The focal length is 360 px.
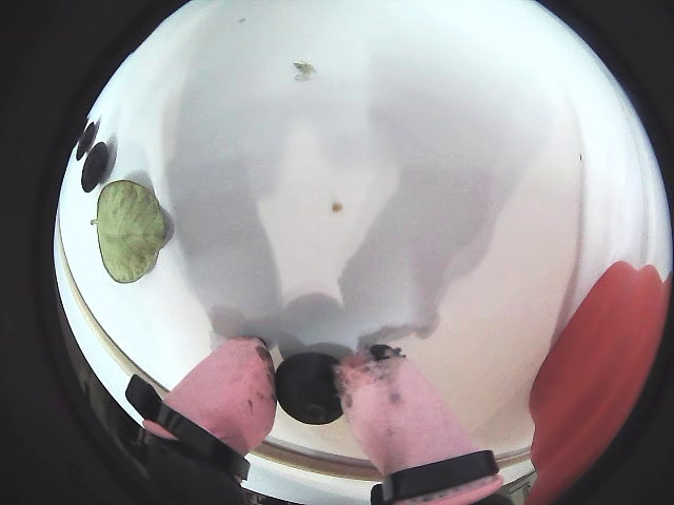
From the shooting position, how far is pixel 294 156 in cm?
12.5

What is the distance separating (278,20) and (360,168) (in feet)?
0.187

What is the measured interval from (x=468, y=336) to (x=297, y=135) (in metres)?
0.090

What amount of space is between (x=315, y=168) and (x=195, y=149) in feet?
0.137

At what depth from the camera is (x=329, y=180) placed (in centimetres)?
12.5

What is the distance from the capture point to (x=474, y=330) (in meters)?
0.125

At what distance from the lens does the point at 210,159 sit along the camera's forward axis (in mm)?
126

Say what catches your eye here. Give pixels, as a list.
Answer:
- white sheet (452, 138)

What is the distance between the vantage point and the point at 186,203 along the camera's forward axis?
12.7 centimetres

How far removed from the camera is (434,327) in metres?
0.126

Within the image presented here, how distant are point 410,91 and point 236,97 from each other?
0.191 ft

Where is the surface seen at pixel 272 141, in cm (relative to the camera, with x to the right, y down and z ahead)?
(-1.2, -4.6, 12.5)

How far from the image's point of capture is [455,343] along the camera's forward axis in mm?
126

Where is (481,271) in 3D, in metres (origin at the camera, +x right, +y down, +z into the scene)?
(0.059, -0.001, 0.124)

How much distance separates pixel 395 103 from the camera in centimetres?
12.2
